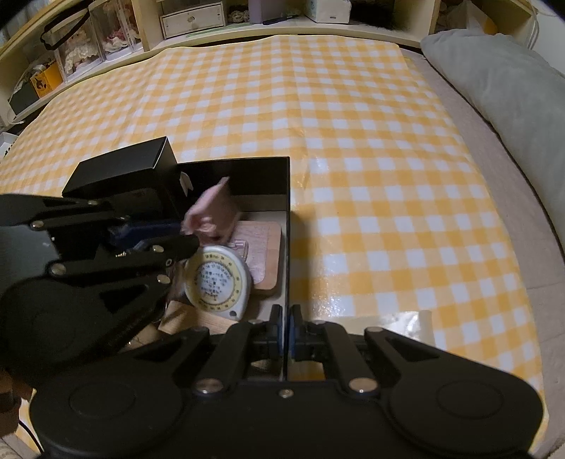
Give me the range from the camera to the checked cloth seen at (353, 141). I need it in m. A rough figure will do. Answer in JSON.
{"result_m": 0.30}
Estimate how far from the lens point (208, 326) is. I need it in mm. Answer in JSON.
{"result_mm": 161}
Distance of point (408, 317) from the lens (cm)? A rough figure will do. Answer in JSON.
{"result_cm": 18}
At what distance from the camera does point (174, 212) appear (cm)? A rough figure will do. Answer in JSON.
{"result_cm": 20}
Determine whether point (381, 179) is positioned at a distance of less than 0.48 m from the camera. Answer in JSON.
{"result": true}
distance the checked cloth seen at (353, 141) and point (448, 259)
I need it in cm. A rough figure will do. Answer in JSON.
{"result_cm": 18}
